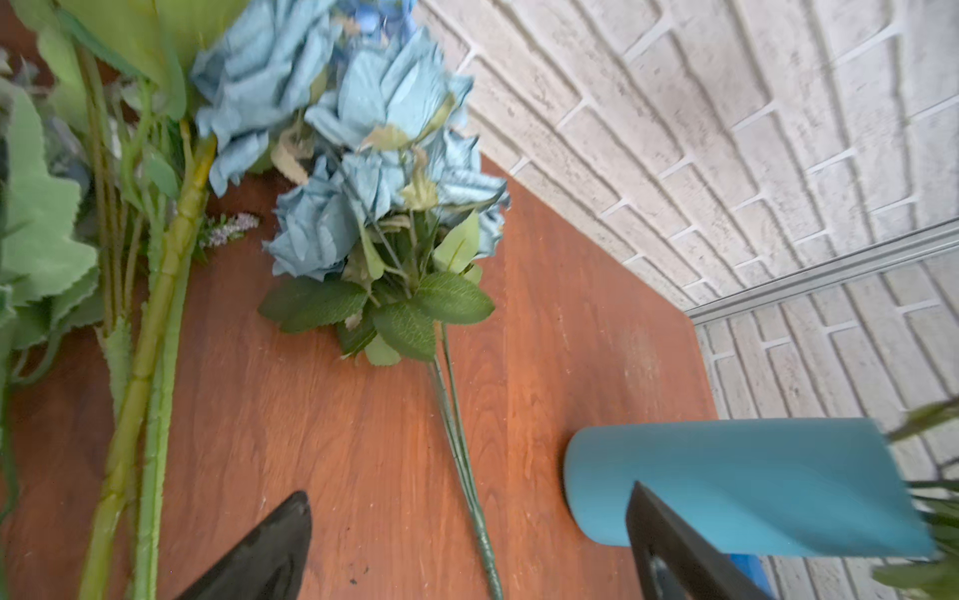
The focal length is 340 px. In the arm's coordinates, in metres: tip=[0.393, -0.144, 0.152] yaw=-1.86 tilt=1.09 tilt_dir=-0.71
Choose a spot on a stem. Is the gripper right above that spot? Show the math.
Stem: at (181, 234)
Spot straight below the gripper: (313, 505)
Gap right in the picture ~ -0.093 m
Gap up in the picture ~ 0.104 m
Picture right, in the arm's axes = (cos(yaw), sin(yaw)) = (cos(-1.86), sin(-1.86)) = (-0.285, -0.958)
Picture up, in the arm's axes = (-sin(yaw), cos(yaw)) = (0.958, -0.285)
Move = gap right * picture right + gap up * picture up = -0.093 * (-0.285, -0.958) + 0.104 * (0.958, -0.285) = (0.126, 0.059) m
Target = tip + move = (0.393, -0.144) + (0.126, 0.059) = (0.519, -0.085) m
Distance to move = sqrt(0.126**2 + 0.059**2) = 0.139 m
Lined up (within 0.02 m)? 0.139 >= 0.02, so no
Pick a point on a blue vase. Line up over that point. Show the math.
Blue vase: at (777, 486)
Spot straight below the gripper: (313, 505)
Gap right in the picture ~ 0.237 m
Gap up in the picture ~ 0.007 m
Picture right, in the arm's axes = (cos(yaw), sin(yaw)) = (cos(-1.86), sin(-1.86)) = (-0.285, -0.958)
Picture up, in the arm's axes = (-sin(yaw), cos(yaw)) = (0.958, -0.285)
Move = gap right * picture right + gap up * picture up = 0.237 * (-0.285, -0.958) + 0.007 * (0.958, -0.285) = (-0.061, -0.229) m
Target = tip + move = (0.393, -0.144) + (-0.061, -0.229) = (0.332, -0.373) m
Distance to move = sqrt((-0.061)**2 + (-0.229)**2) = 0.237 m
Lined up to begin with (within 0.02 m)? 0.237 >= 0.02, so no
